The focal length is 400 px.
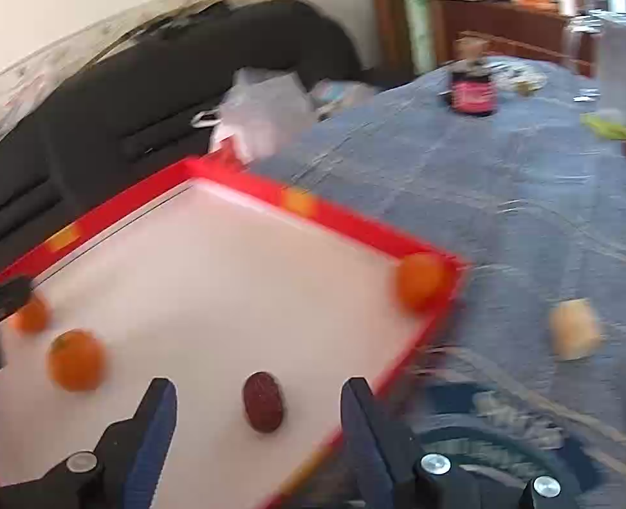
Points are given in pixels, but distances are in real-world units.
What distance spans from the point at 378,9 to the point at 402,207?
1361 millimetres

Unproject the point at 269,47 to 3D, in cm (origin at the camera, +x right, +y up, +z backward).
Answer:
(-11.2, 64.3, -110.2)

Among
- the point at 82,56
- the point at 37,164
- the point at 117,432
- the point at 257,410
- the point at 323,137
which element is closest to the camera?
the point at 117,432

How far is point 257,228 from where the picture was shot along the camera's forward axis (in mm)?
286

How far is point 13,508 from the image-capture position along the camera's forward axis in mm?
50

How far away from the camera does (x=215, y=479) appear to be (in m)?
0.148

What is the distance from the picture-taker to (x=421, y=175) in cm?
32.8

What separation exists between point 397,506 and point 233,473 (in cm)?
10.9

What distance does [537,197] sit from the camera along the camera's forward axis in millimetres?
282

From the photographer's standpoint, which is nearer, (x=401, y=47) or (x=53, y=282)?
(x=53, y=282)

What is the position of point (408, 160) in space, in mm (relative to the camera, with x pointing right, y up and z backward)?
(89, 86, -350)

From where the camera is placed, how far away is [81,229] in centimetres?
28.0

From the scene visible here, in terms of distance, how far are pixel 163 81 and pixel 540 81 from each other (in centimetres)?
91.0

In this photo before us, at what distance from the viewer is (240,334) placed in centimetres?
21.1

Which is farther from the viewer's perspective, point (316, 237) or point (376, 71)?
point (376, 71)

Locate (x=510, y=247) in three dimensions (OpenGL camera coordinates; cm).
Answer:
(13.3, 0.7, -24.3)

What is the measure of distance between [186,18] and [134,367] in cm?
123.6

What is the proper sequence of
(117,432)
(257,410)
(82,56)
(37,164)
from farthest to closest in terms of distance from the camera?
(82,56)
(37,164)
(257,410)
(117,432)

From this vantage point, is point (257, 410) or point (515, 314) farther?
point (515, 314)

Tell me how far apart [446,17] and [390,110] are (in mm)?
940

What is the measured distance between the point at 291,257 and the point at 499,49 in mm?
1100

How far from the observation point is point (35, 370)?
0.194 m

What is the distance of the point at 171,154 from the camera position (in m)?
0.986
